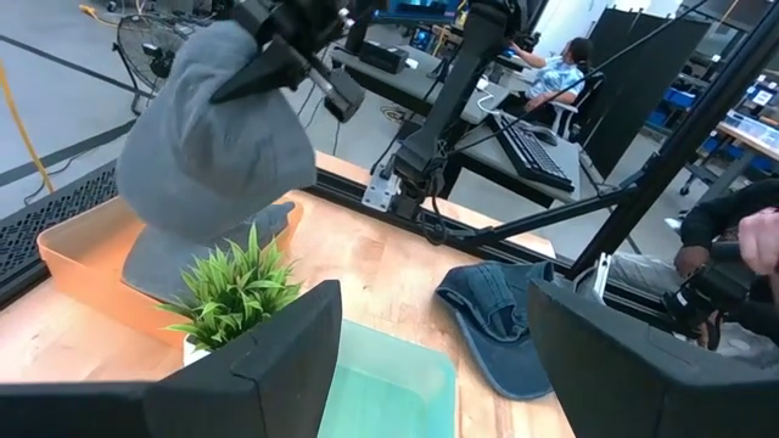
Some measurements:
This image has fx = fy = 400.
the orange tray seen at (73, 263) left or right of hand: left
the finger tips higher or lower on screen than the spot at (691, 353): higher
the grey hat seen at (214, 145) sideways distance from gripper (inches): 6 to the left
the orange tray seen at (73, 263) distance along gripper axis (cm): 24
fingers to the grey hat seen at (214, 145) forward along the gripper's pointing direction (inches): 9
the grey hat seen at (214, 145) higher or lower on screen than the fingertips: higher
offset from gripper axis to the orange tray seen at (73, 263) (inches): 13 to the left, 4 down
